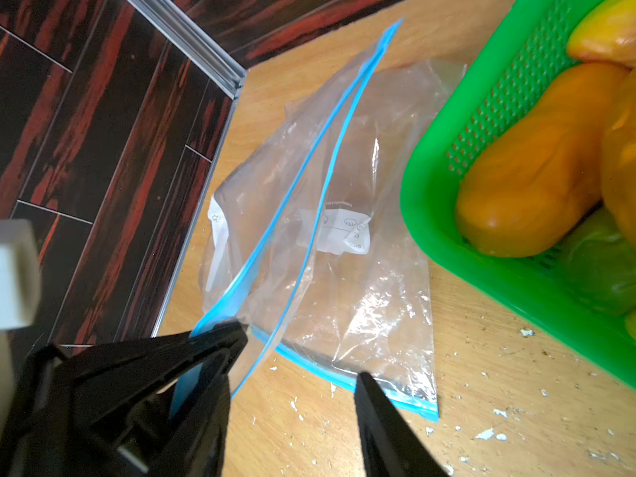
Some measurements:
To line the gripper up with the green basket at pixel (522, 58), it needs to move 6.8 inches right.
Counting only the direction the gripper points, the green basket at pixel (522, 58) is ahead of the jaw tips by 6.6 inches.
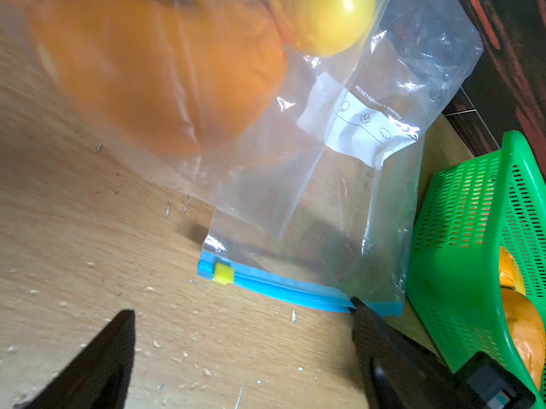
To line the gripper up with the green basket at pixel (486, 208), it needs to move 9.6 inches right.
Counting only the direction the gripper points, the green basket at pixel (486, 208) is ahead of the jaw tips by 6.6 inches.
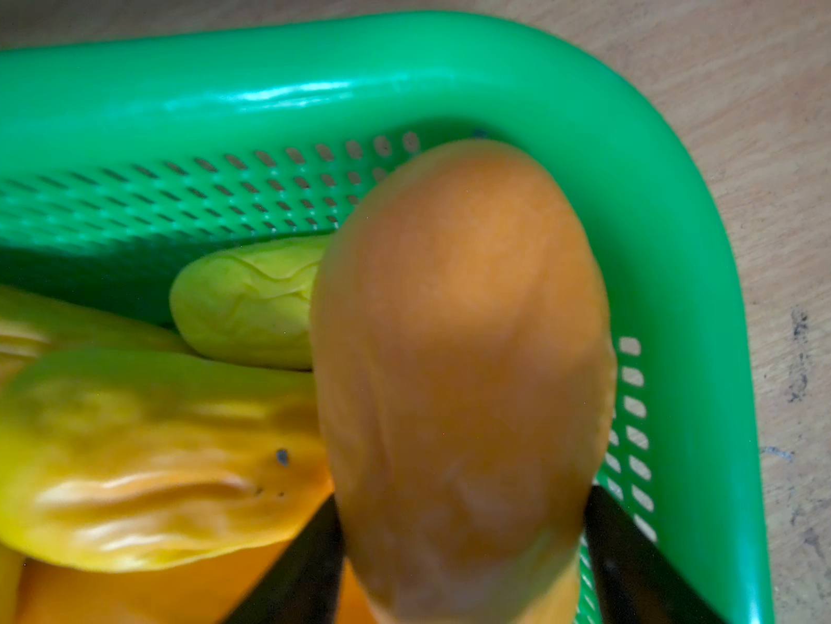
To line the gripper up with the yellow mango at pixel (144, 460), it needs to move 3.2 inches left.
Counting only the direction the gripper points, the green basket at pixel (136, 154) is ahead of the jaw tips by 1.0 inches.
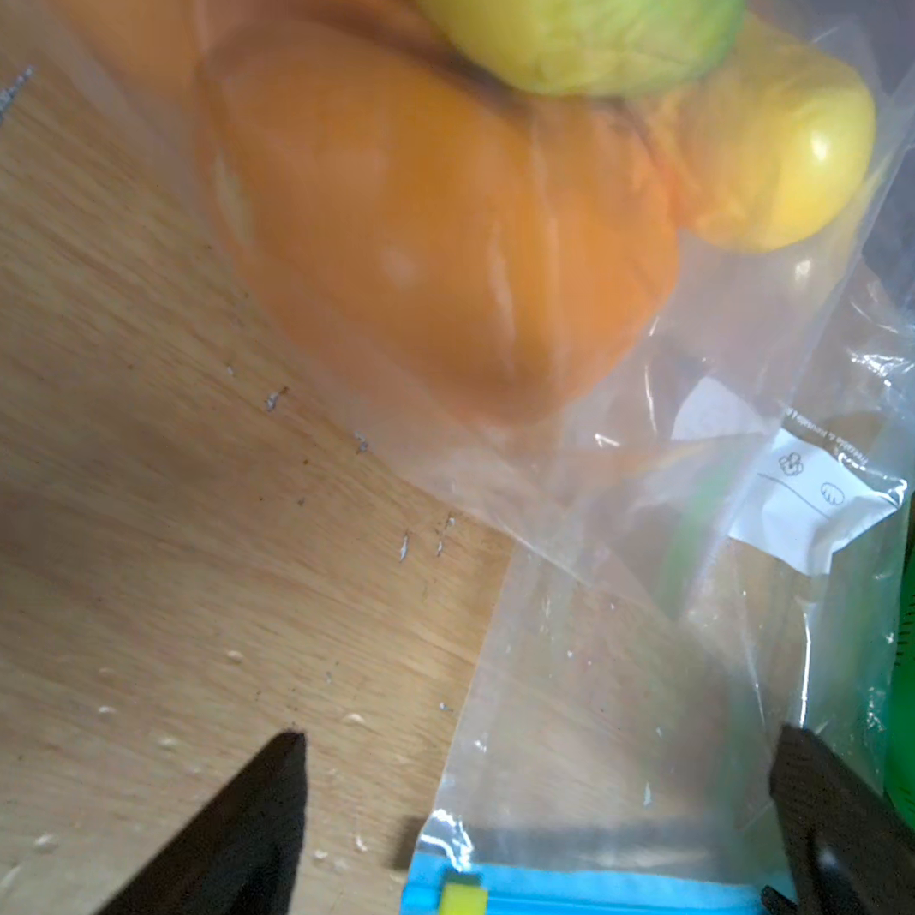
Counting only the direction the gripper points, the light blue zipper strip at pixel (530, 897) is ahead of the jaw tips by 1.5 inches.
